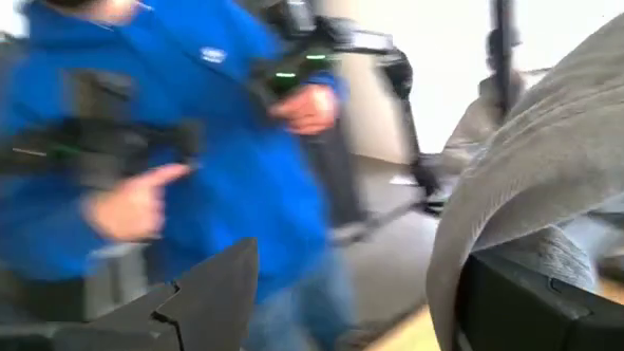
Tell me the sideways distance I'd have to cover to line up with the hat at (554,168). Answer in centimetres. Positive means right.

4.6

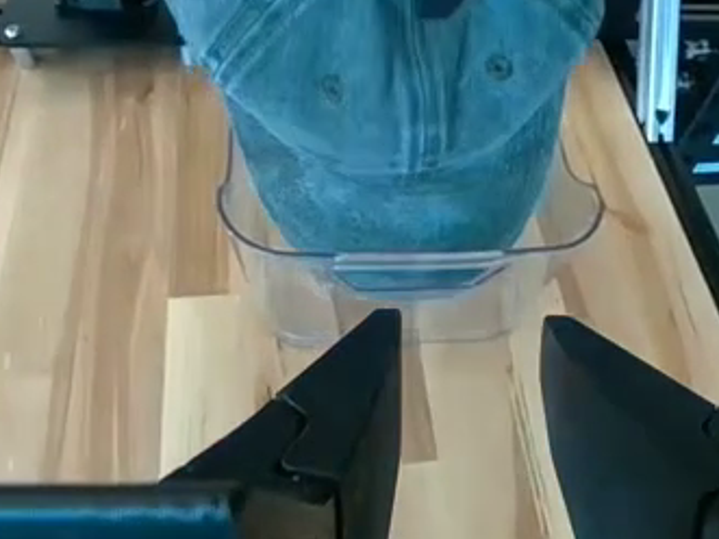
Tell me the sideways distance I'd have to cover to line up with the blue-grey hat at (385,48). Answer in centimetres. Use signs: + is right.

-2.3

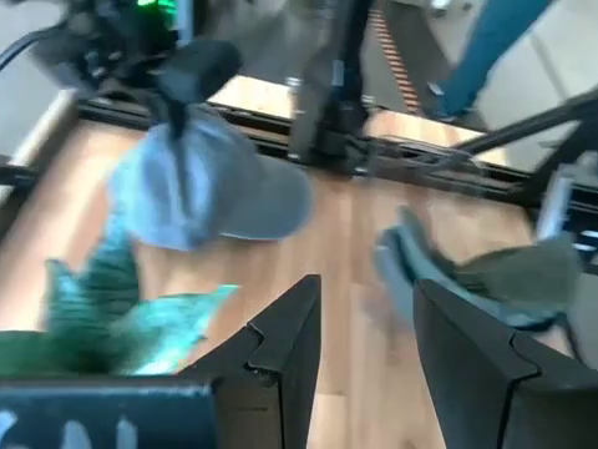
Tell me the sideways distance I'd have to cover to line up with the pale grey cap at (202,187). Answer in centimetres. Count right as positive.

-15.8

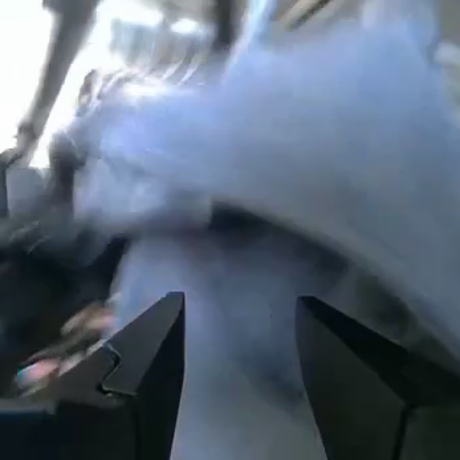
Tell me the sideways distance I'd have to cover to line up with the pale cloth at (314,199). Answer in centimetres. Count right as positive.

1.4

